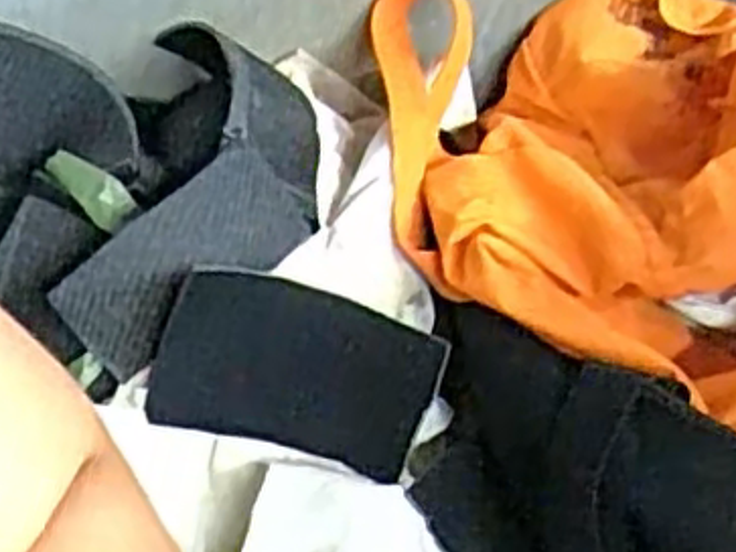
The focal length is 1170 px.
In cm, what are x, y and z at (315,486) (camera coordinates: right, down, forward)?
(-2.1, 8.5, 47.7)

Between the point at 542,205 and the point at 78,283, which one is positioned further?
the point at 542,205

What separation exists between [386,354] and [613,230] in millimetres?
121

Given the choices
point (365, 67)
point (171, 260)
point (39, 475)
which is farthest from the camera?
point (365, 67)

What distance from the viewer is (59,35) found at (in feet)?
1.715

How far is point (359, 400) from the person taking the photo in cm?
48.9

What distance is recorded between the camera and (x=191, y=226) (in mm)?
474

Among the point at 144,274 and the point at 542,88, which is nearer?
the point at 144,274

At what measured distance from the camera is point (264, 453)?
0.490 m

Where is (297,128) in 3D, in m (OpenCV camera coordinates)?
(-0.031, -0.065, 0.519)

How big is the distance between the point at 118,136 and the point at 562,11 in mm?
255

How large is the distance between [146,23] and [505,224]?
188mm

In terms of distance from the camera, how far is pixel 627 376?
47.7cm

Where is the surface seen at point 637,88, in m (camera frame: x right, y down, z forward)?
(0.143, -0.100, 0.618)

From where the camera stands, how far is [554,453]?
0.462 metres

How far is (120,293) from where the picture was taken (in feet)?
1.571

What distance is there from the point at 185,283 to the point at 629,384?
18.3 cm

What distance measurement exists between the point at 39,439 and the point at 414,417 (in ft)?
0.734

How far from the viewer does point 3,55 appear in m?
0.510

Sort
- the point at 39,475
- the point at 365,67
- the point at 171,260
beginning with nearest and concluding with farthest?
1. the point at 39,475
2. the point at 171,260
3. the point at 365,67

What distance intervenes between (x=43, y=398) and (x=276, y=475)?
0.200m

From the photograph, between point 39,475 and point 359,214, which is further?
point 359,214

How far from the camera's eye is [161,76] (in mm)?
559
